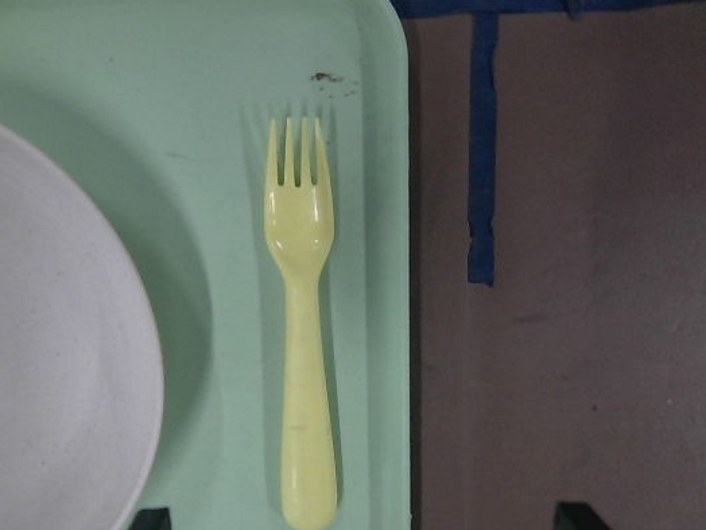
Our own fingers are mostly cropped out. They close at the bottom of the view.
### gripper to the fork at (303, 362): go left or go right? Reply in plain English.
Left, judging by the image.

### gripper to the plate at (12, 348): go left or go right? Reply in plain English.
Left, judging by the image.

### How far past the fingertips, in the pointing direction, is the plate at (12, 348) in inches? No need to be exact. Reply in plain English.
3 inches.

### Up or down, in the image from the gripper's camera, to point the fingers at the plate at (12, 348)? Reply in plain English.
Go up.

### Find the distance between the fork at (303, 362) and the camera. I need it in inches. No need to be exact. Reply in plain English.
9 inches from the camera.

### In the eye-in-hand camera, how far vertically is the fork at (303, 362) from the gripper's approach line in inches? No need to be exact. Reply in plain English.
I'd say 1 inch up.

